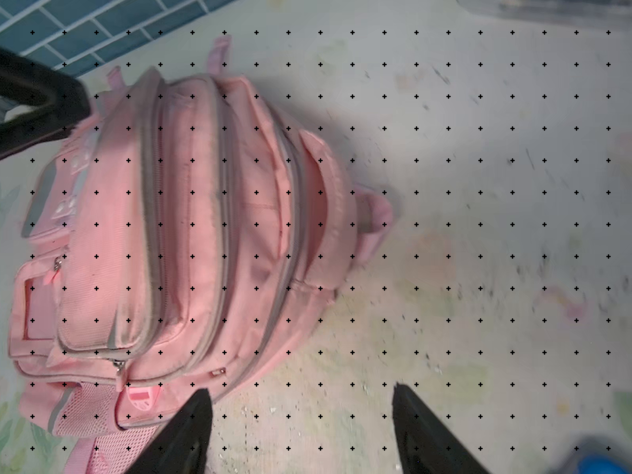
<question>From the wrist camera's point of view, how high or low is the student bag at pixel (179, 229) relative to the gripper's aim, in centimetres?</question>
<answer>Up: 0.6 cm</answer>
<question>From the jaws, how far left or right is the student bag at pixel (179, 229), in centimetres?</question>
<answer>Left: 9.0 cm</answer>
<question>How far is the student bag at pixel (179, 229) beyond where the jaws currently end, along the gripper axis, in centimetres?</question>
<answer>~13.1 cm</answer>
